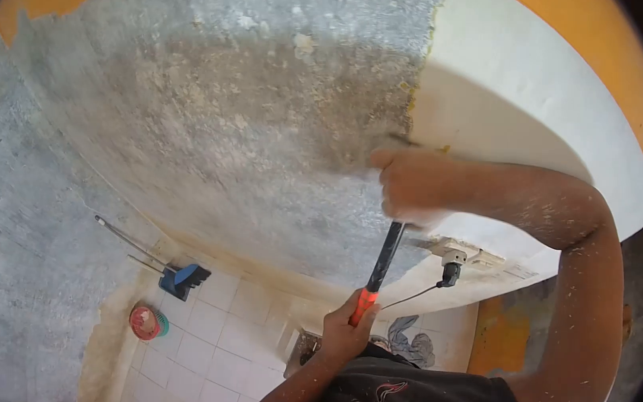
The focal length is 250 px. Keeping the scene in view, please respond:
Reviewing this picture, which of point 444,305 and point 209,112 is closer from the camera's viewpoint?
point 209,112

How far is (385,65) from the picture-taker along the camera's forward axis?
0.20 m

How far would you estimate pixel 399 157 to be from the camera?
9.93 inches

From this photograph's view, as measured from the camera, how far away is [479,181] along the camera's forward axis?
0.21m

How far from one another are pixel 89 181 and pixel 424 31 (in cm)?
141.3

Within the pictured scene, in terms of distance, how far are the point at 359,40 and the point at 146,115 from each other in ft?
1.36

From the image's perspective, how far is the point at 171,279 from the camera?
162.4 cm

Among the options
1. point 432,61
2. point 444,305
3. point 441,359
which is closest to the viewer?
point 432,61

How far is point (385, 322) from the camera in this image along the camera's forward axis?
1733 millimetres

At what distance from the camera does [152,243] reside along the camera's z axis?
148.1 centimetres

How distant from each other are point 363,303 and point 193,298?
1.79 m

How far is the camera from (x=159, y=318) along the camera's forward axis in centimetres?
143.4

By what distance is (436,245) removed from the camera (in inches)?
18.02

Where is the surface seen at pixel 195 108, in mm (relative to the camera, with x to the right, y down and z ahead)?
(-192, -148, 323)

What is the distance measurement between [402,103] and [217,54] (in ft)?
0.71

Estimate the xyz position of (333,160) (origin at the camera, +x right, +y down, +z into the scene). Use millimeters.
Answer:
(18, -58, 348)

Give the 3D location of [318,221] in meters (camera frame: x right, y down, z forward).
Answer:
(-0.007, 0.044, 0.538)

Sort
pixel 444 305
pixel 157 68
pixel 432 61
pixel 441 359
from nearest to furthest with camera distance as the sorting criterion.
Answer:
pixel 432 61, pixel 157 68, pixel 444 305, pixel 441 359

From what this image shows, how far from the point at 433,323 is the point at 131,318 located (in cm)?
238.8

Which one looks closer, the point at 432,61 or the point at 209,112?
the point at 432,61

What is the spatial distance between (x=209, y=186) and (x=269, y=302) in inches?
55.29

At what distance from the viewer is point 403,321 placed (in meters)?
1.74
